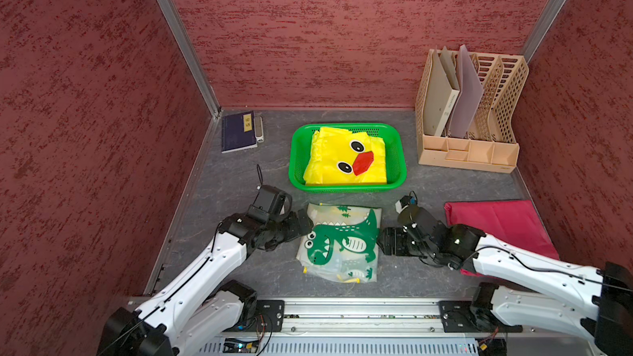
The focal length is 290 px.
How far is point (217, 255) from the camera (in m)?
0.517
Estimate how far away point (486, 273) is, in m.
0.544
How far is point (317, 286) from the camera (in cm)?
80.5
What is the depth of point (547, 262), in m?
0.488
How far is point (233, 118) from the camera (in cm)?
119.5
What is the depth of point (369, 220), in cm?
88.0
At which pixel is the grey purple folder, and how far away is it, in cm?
(471, 91), 95.2 cm
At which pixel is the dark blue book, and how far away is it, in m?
(238, 131), 1.143 m
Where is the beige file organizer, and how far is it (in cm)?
(466, 108), 102.0 cm
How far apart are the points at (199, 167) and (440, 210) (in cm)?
87.8
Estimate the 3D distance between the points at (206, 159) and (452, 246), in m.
0.910
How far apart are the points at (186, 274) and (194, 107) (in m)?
0.786
